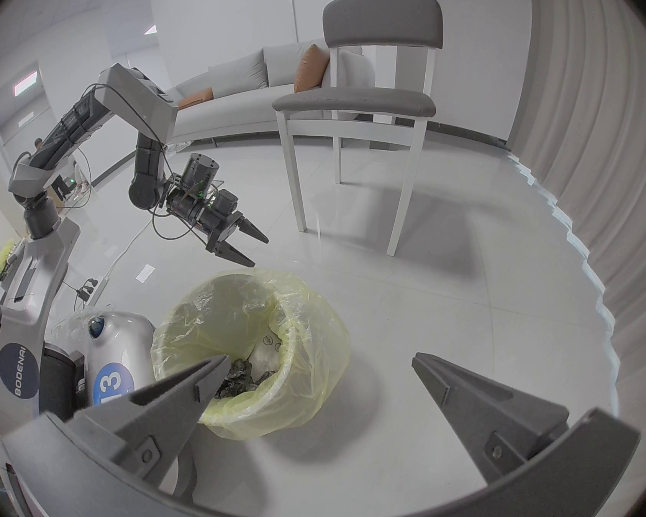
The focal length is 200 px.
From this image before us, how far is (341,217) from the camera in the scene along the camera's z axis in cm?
77.4

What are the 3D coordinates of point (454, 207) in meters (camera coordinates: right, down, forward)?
(0.589, -0.229, 0.775)

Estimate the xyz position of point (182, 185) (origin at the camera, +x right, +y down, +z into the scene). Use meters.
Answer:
(-0.227, -0.119, 0.267)

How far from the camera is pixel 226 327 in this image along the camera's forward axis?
30.3 cm

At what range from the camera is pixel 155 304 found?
56.6cm

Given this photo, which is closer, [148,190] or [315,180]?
[148,190]

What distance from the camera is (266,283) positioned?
28.3cm

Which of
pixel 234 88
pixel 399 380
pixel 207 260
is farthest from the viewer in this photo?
pixel 234 88

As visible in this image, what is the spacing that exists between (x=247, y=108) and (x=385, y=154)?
103.2cm

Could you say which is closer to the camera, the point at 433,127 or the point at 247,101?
the point at 247,101

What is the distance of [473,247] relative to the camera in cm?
62.5

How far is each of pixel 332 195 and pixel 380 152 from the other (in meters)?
0.60

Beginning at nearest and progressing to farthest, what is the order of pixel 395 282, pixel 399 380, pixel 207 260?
pixel 399 380 → pixel 395 282 → pixel 207 260

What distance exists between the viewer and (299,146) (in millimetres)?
1341

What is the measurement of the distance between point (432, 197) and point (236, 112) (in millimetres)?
1454

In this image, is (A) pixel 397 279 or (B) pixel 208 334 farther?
(A) pixel 397 279

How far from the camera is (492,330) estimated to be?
1.416 feet

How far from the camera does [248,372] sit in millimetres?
331

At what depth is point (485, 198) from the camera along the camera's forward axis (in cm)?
81.3

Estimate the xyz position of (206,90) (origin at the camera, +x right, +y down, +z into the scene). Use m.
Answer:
(-1.221, -1.776, 1.503)

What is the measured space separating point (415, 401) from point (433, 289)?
313 millimetres

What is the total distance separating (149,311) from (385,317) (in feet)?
2.57

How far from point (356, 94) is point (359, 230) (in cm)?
44.6
